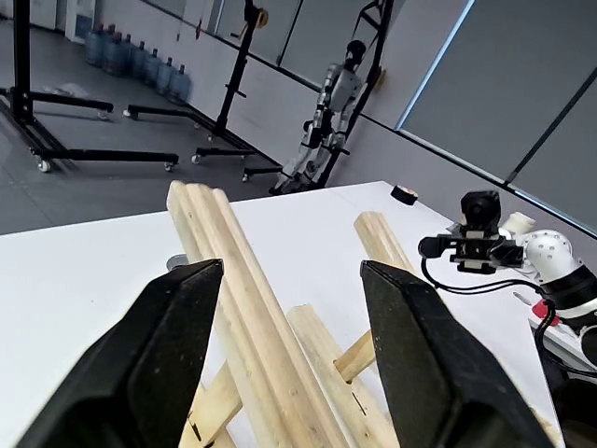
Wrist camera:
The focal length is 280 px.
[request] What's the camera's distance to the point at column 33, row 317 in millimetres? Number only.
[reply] 261
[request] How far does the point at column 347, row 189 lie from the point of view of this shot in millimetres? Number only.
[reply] 1046
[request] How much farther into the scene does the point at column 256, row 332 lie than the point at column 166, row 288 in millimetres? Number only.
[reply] 82
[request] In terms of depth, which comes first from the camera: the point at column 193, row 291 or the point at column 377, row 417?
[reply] point at column 193, row 291
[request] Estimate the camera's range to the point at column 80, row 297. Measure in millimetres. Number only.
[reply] 298
